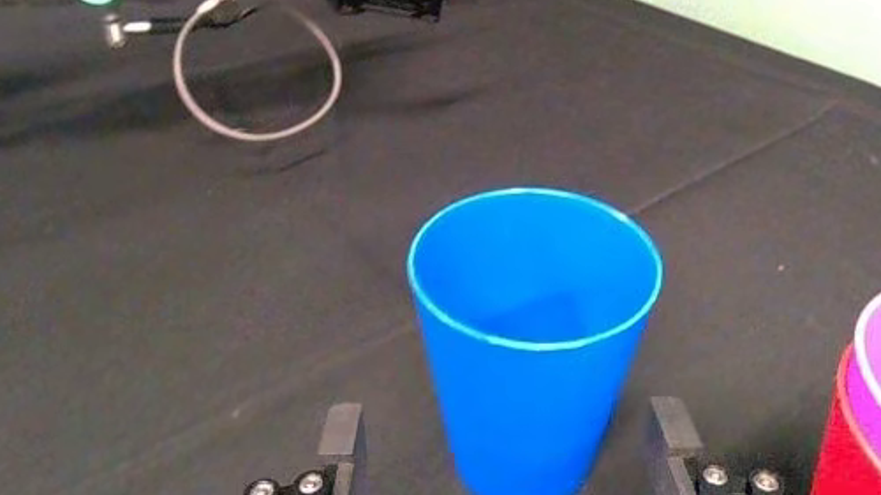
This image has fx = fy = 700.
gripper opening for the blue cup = 2.2 in.
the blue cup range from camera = 8.6 in.
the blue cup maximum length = 3.5 in.
